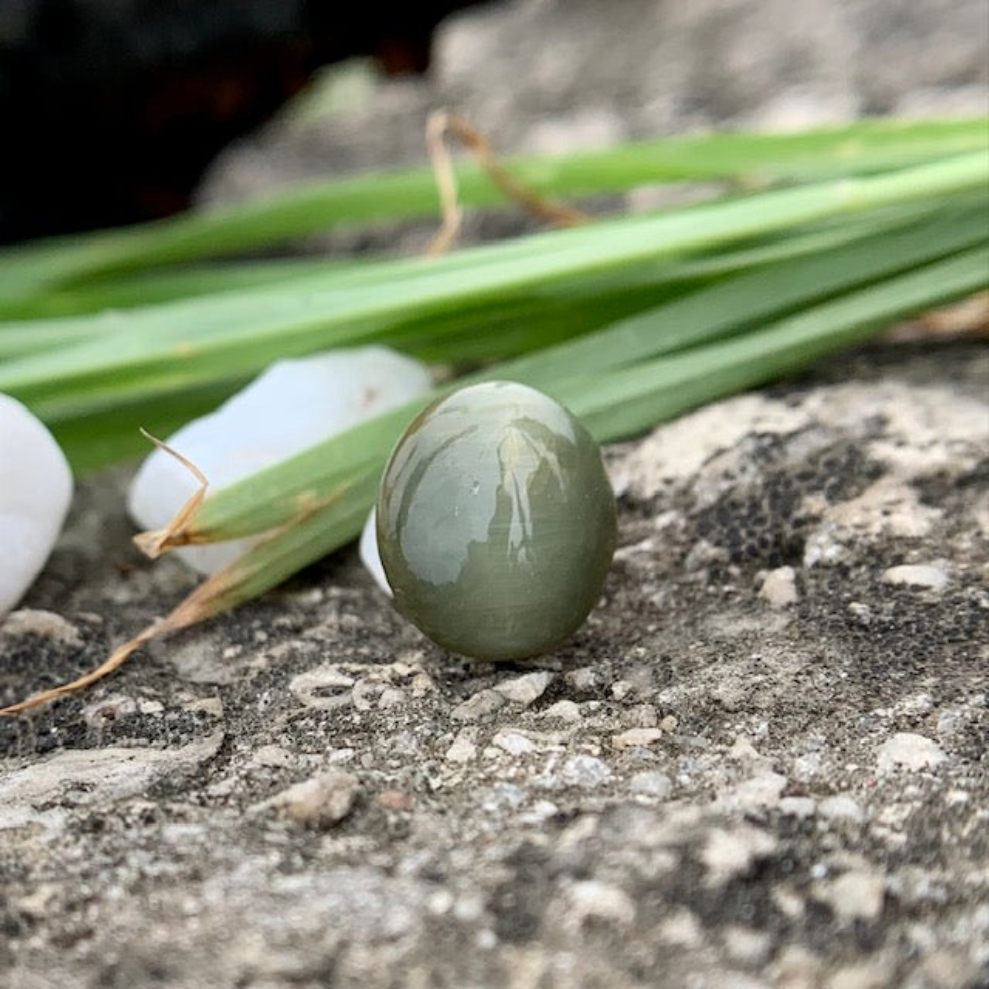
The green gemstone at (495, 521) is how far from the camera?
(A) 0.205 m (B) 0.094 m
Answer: (B) 0.094 m
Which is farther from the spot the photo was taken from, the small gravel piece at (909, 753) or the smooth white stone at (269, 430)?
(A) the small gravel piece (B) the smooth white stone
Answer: (B) the smooth white stone
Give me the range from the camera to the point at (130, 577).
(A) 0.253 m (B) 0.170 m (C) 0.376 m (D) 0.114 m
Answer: (D) 0.114 m
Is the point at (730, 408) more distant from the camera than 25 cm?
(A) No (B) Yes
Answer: (A) No
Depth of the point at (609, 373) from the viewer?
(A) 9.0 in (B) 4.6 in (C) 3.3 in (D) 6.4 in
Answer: (B) 4.6 in
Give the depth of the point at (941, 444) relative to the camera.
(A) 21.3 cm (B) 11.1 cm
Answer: (B) 11.1 cm
